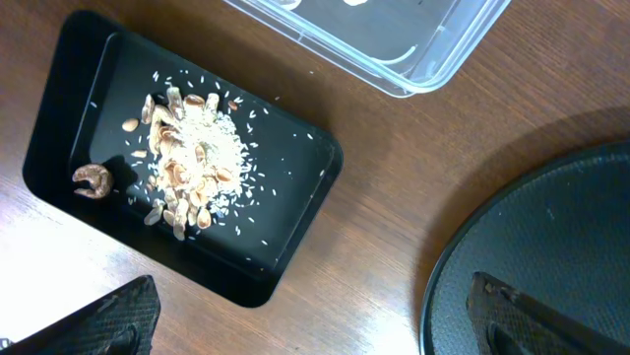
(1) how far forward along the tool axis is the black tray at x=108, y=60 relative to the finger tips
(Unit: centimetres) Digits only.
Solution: 25.6
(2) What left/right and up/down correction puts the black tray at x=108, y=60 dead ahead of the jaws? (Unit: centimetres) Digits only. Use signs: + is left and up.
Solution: (20.2, 4.0)
